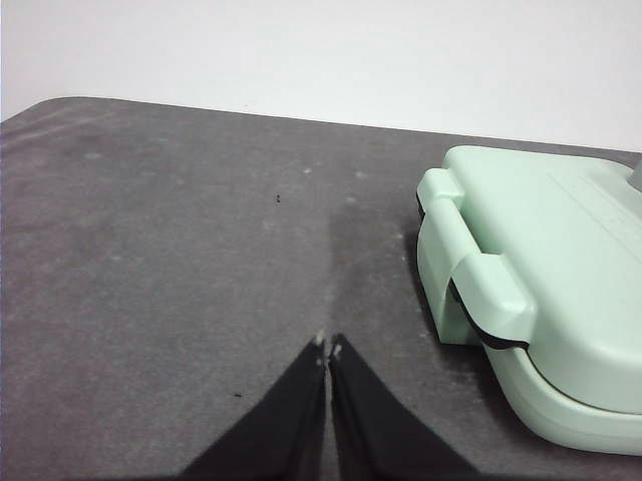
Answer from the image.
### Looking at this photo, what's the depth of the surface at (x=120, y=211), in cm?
40.9 cm

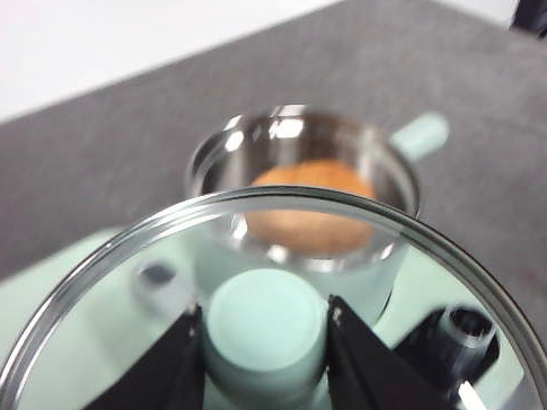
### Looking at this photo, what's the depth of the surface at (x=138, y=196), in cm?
52.5 cm

